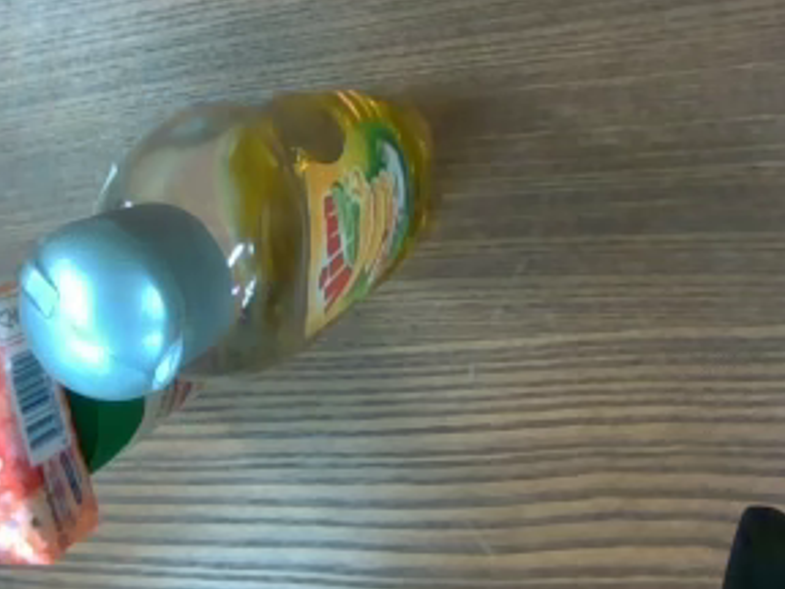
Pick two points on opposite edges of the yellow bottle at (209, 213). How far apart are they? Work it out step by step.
Actual size ≈ 5.6 cm
Edges: (145, 137), (311, 336)
Size in the image = √((311 − 145)² + (336 − 137)²) = 259 px
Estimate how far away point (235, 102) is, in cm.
30.5
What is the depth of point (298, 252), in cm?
18.1
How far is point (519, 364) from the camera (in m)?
0.288
